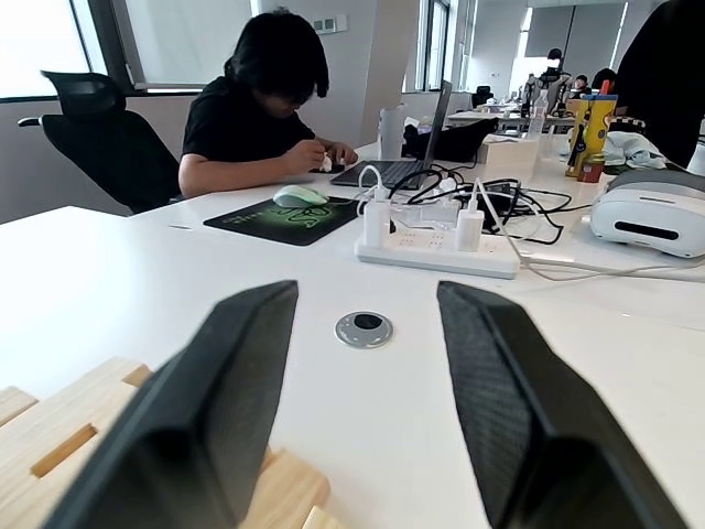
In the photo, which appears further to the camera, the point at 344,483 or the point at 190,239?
the point at 190,239

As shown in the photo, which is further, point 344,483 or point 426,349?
point 426,349

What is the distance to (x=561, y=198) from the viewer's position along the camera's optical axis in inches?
28.69

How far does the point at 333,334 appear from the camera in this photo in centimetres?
32.8

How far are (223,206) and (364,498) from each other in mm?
684

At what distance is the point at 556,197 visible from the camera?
73.8cm

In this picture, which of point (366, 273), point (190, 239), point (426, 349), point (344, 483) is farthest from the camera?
point (190, 239)

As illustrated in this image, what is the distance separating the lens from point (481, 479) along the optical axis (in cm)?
7.3

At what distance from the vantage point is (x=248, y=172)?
2.843 feet

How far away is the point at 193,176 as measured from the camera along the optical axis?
83.2 cm

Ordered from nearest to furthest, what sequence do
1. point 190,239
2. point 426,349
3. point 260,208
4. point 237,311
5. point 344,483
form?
1. point 237,311
2. point 344,483
3. point 426,349
4. point 190,239
5. point 260,208

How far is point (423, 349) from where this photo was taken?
12.05 inches

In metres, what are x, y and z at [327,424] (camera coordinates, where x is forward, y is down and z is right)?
(0.236, 0.103, -0.022)

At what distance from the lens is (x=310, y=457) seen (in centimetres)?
21.4

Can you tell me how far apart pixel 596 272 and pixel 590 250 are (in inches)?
2.96

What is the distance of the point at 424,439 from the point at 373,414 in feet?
0.13

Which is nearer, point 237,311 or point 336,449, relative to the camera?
point 237,311

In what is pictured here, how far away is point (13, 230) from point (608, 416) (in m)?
0.86

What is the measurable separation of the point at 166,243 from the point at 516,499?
0.60 meters

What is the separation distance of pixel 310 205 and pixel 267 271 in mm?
302

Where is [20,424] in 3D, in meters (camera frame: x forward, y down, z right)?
(0.210, 0.093, -0.216)

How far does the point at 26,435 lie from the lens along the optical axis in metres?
0.20

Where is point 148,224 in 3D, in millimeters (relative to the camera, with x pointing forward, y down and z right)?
(628, -104, -396)
